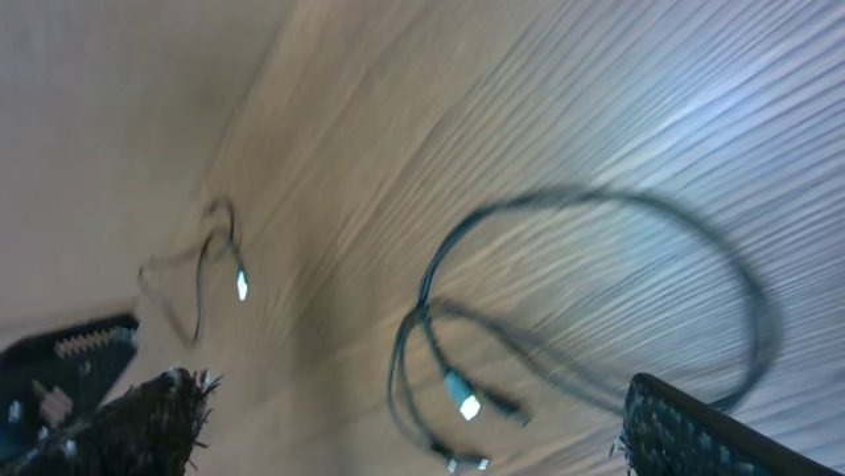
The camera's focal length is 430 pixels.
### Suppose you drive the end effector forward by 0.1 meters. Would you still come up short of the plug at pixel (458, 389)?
Yep

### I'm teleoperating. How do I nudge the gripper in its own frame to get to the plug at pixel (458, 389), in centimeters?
3.6 centimeters to the right, 22.6 centimeters down, 23.4 centimeters forward

